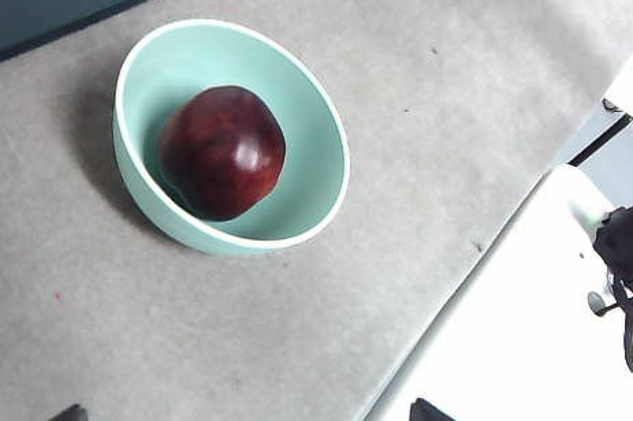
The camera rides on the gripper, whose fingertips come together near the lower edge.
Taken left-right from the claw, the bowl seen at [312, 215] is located three centimetres right.
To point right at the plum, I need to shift one centimetre left and two centimetres up.
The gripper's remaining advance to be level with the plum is eighteen centimetres.
